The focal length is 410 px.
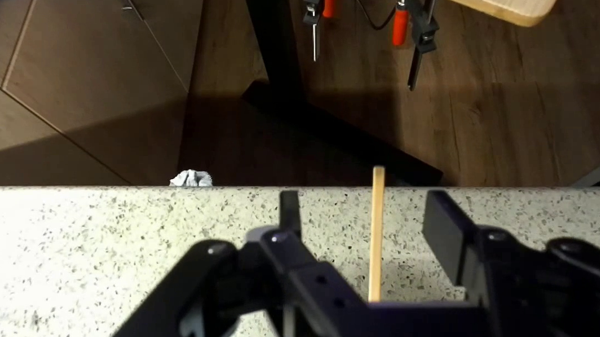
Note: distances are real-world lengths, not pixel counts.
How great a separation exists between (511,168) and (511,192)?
996 millimetres

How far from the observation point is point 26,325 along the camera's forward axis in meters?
0.335

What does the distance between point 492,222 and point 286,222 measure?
0.854 feet

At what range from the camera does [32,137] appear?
2.068 feet

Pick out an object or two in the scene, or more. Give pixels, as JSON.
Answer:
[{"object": "thin pale wooden chopstick", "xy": [377, 235]}]

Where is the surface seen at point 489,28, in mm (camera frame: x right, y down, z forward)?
(653, -485, 1429)

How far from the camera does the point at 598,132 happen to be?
1.251 m

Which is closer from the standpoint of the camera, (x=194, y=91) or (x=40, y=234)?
(x=40, y=234)

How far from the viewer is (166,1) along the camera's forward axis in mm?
1153

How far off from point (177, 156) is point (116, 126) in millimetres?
358

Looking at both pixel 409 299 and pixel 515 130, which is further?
pixel 515 130

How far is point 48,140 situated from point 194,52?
2.568ft

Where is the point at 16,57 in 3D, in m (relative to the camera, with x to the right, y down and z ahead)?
(-0.423, -0.166, 0.602)

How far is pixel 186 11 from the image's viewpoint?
51.64 inches

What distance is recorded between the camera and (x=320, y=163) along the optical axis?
129.0cm

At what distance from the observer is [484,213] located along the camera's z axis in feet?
1.120

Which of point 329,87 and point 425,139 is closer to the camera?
point 425,139

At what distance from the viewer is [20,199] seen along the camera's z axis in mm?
382
